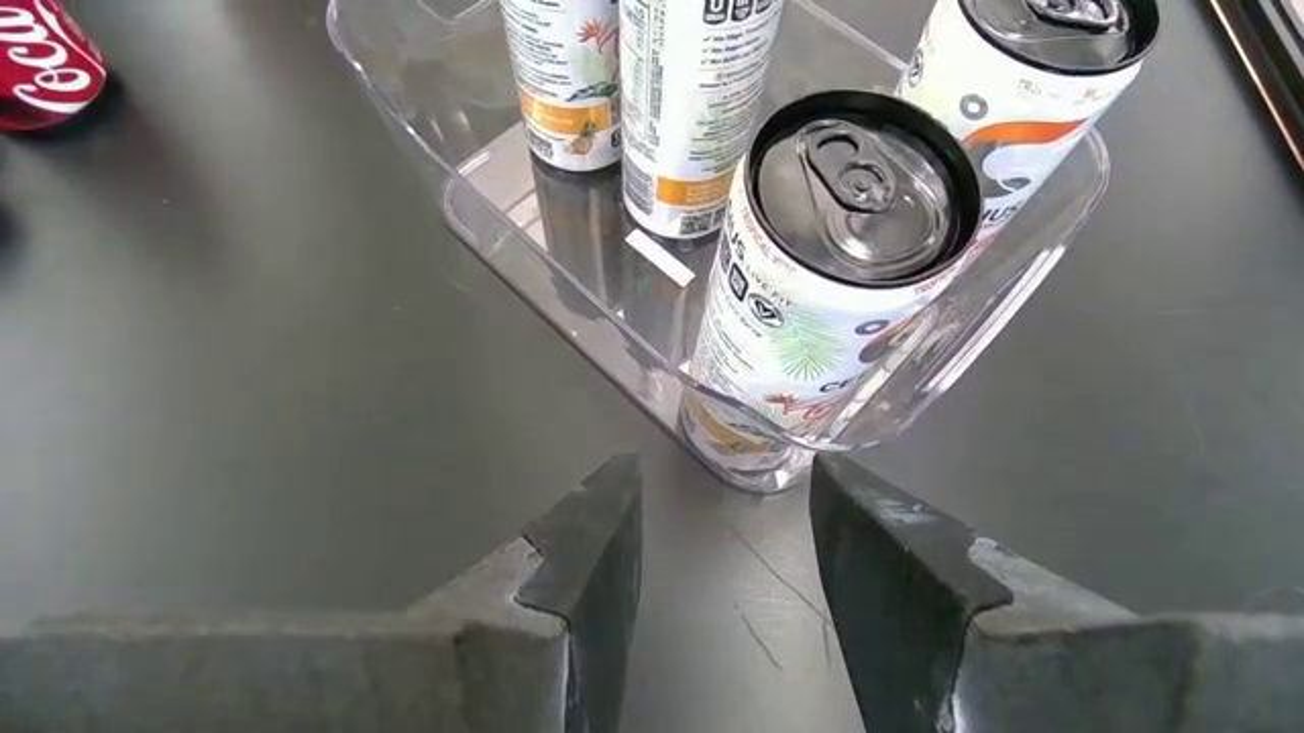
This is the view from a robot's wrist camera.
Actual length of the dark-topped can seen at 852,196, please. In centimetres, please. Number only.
9.4
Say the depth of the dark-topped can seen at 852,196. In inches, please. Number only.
5.9
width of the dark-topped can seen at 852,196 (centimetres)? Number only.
5.0
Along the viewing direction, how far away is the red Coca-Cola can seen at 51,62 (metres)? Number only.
0.327
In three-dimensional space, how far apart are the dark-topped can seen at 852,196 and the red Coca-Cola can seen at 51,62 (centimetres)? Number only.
40.8
